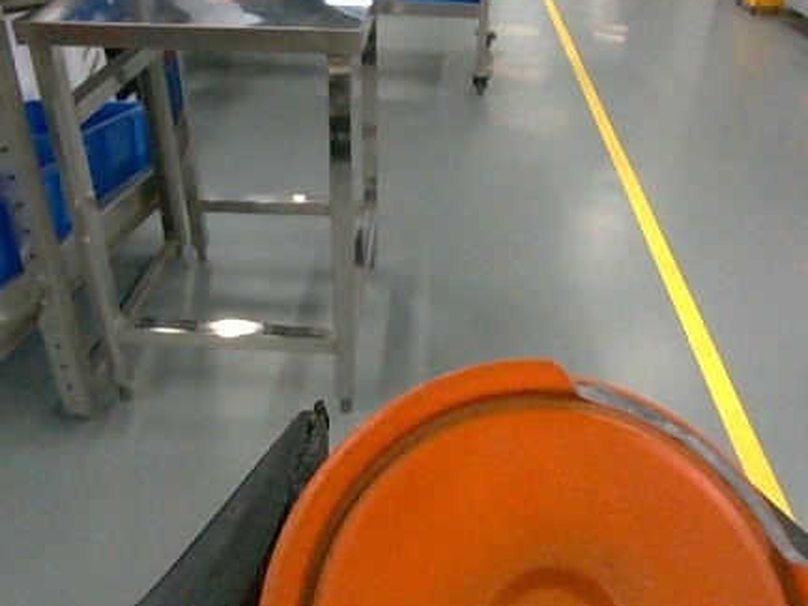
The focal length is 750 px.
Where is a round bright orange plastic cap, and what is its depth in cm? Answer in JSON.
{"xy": [548, 545], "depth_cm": 6.5}
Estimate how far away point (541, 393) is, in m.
0.069
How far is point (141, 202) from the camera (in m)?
1.884
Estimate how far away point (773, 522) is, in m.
0.067
